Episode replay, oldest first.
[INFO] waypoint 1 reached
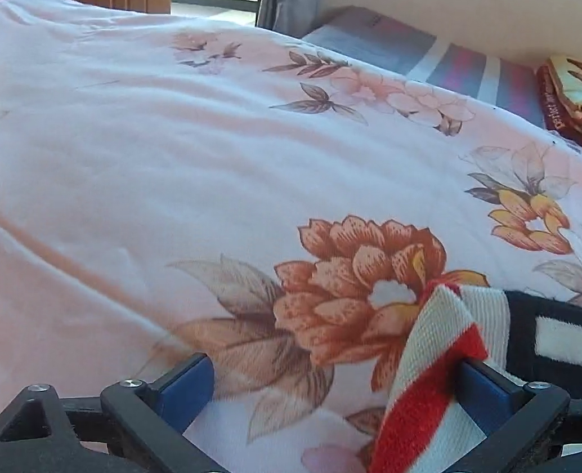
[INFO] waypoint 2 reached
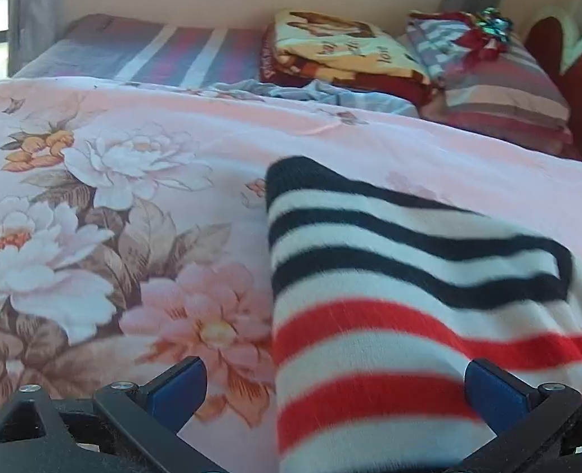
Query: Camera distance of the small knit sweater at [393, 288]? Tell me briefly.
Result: About 17.4 centimetres.
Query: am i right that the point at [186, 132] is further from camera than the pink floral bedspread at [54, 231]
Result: Yes
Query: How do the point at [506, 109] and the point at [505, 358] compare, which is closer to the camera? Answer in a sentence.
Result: The point at [505, 358] is closest.
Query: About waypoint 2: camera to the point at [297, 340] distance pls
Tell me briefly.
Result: Roughly 15.7 centimetres.
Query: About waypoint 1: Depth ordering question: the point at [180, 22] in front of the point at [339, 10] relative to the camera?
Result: Yes
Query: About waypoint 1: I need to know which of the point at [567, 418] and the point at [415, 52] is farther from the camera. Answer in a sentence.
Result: The point at [415, 52] sits farther back.
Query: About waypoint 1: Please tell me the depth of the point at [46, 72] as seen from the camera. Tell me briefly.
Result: Close to 31.8 centimetres.
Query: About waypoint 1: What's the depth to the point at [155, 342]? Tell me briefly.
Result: 15.6 centimetres or so.
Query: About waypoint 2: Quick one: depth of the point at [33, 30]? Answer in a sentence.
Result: That's 139.7 centimetres.
